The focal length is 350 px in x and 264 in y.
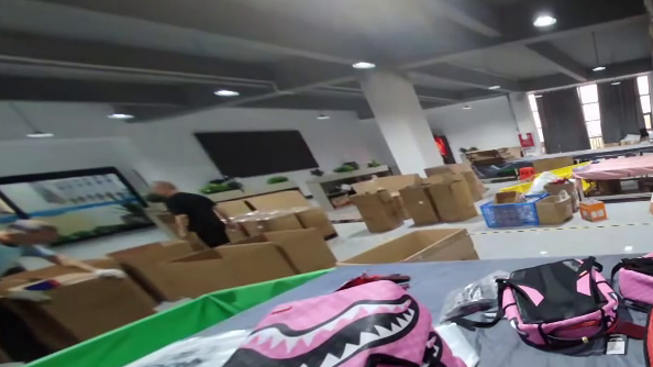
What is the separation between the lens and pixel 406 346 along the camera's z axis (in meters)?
0.654

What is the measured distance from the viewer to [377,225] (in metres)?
7.262

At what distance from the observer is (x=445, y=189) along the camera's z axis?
5.539 metres

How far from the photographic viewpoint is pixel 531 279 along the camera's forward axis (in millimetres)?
1103

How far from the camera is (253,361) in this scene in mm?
785

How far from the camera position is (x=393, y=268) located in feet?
6.979

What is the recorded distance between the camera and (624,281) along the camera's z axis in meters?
0.850

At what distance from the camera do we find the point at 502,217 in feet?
15.032
